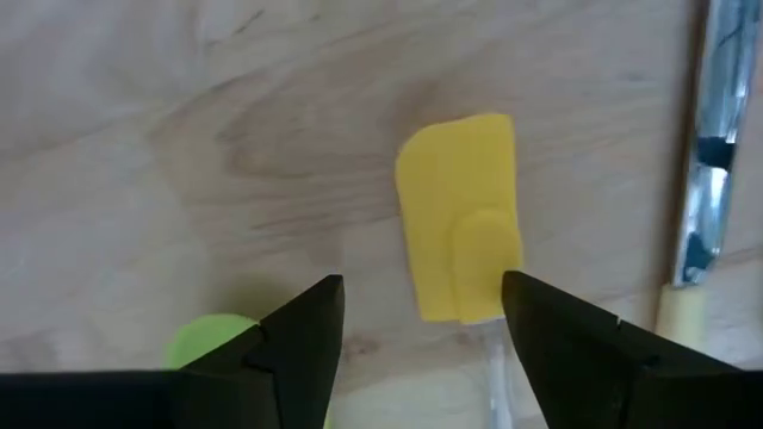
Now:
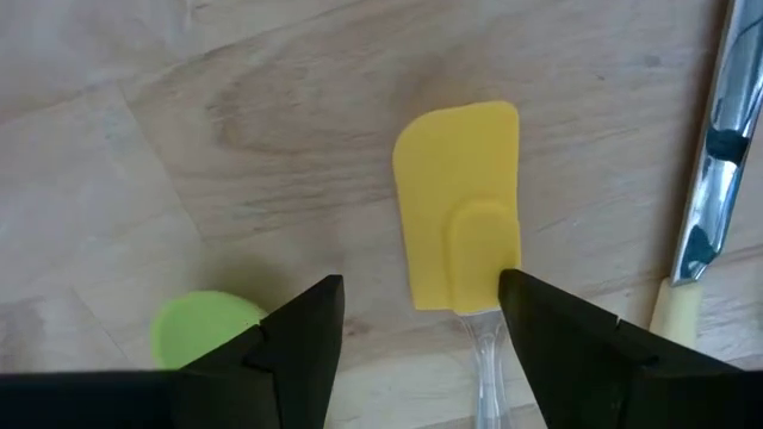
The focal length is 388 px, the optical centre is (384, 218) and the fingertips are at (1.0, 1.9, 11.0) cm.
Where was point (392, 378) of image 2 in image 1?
[402, 395]
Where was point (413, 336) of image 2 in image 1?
[419, 352]
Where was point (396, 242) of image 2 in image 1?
[401, 257]
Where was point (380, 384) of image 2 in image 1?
[390, 402]
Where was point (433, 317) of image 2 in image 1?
[440, 329]
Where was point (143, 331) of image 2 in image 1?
[157, 358]
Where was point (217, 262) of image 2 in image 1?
[229, 286]
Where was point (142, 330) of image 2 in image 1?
[155, 357]
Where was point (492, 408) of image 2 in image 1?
[504, 418]
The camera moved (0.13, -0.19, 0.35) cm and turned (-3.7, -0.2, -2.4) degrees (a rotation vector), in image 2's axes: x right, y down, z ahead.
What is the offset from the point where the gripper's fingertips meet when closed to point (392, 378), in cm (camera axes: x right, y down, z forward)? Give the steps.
Same point in image 1: (402, 395)
Lens distortion: small
Corrected for the turn = (402, 395) rotated by (3.7, 0.2, 2.4) degrees = (396, 366)
Disparity in y = 366 - 378 = -12 px
Pixels from centre = 366 - 218 = 148 px
Depth = (focal length * move down - pixels from centre * move ahead) / disparity = (388 * (-0.19) - 148 * 0.35) / (-12) = (-73.72 - 51.8) / (-12) = -125.52 / (-12) = 10.5 cm
Right of the camera = (x - centre x) * depth / focal length = (392 - 384) * 10.5 / 388 = 0.2 cm
Down from the camera = (y - centre y) * depth / focal length = (378 - 218) * 10.5 / 388 = 4.3 cm
From the fingertips = (right, down, depth) - fingertips = (0.2, 4.3, 10.5) - (1.0, 1.9, 11.0) = (-0.8, 2.4, -0.5) cm
Between the fingers? no
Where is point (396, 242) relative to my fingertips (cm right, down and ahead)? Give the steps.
Same point in image 1: (401, 257)
Lens distortion: small
Corrected for the turn = (401, 257) rotated by (3.7, 0.2, 2.4) degrees = (401, 233)
Disparity in y = 233 - 242 = -9 px, too small to triangulate
Estimated depth ~ 9.0 cm
Right of the camera = (x - centre x) * depth / focal length = (396 - 384) * 9.0 / 388 = 0.3 cm
Down from the camera = (y - centre y) * depth / focal length = (242 - 218) * 9.0 / 388 = 0.6 cm
From the fingertips = (right, down, depth) - fingertips = (0.3, 0.6, 9.0) - (1.0, 1.9, 11.0) = (-0.7, -1.3, -2.0) cm
Between the fingers? no
